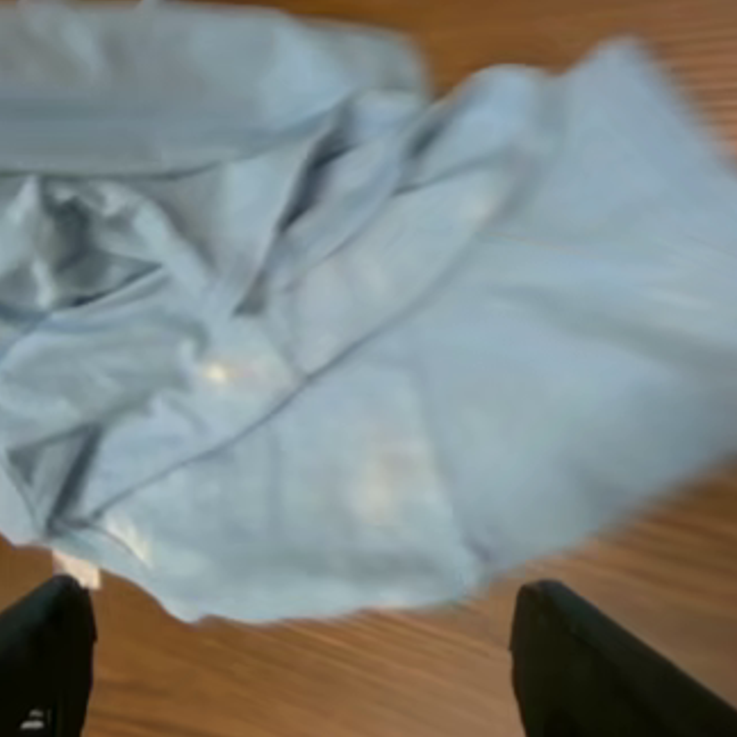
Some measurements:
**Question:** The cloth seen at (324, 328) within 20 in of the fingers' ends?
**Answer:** Yes.

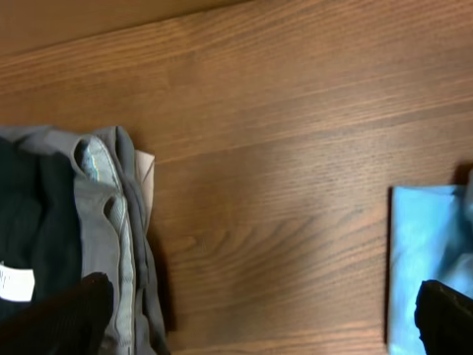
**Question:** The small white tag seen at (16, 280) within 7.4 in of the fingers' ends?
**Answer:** No.

